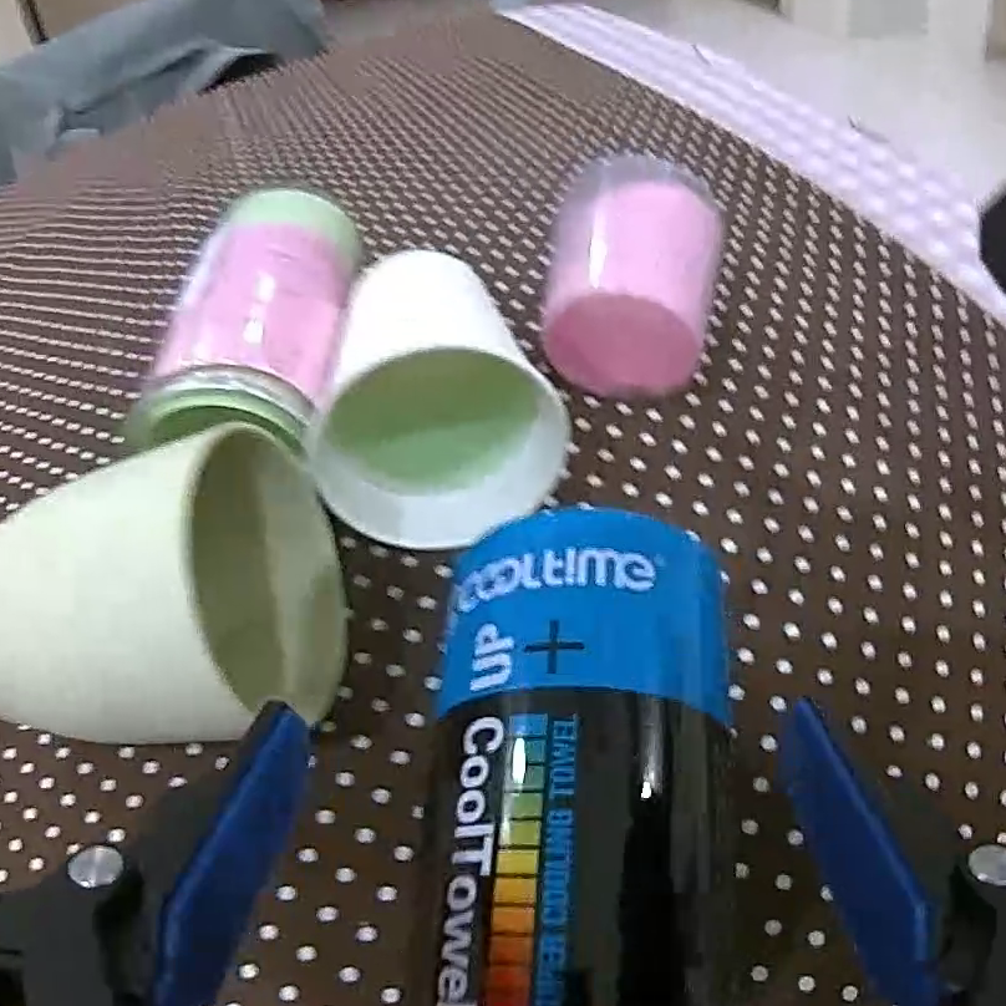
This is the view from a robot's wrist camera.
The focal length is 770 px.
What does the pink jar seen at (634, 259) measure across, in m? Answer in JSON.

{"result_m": 0.055}

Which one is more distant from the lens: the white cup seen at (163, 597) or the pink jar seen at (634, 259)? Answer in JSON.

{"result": "pink jar"}

